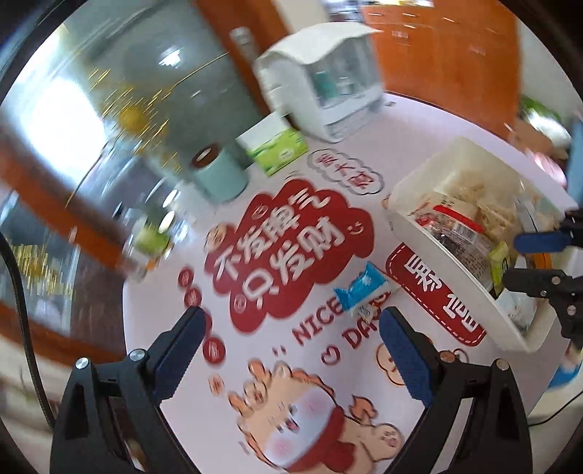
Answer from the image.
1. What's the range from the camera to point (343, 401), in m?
The camera is 0.256 meters from point (343, 401).
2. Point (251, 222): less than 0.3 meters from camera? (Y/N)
N
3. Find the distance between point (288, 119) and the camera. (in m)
Maybe 0.571 meters.
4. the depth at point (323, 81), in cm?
About 39.2 centimeters.
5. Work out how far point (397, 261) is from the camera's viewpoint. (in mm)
330 millimeters from the camera.
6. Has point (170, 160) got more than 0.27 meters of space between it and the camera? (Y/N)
Y
